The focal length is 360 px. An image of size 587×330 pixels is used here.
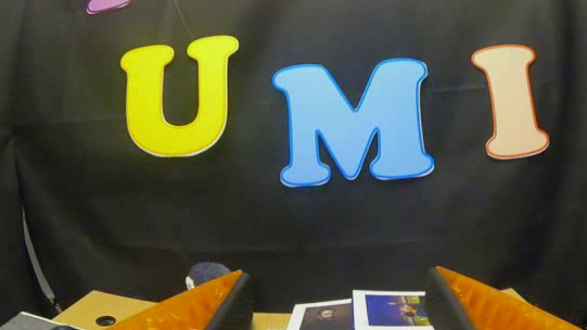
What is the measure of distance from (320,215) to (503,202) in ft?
1.44

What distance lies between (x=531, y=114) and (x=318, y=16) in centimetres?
58.4

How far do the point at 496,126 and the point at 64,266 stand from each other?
1376 mm

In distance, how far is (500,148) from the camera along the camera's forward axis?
2.365 ft

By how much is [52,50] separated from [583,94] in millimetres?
1580

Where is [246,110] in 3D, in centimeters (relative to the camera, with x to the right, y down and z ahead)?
(-11.3, -14.7, 83.1)

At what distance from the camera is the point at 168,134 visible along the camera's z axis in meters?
0.87

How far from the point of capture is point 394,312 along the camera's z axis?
1.823 feet

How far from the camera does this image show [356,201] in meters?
0.80

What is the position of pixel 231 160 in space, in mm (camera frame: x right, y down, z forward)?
(-149, -12, 846)

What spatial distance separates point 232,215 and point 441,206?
49.5 centimetres

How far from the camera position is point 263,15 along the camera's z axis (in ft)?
2.66

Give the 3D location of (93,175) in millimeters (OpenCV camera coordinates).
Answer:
(-586, 46, 927)

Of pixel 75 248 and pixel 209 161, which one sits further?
pixel 75 248

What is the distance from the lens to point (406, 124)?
0.76 meters

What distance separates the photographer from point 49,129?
95.1 cm

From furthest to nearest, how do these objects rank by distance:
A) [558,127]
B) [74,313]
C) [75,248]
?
[75,248] > [74,313] > [558,127]

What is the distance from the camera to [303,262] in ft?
2.73

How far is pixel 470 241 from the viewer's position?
2.487 feet

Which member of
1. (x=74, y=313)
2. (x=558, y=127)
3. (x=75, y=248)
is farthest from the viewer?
(x=75, y=248)

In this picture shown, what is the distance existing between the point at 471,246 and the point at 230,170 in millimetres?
616

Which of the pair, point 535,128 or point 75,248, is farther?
point 75,248
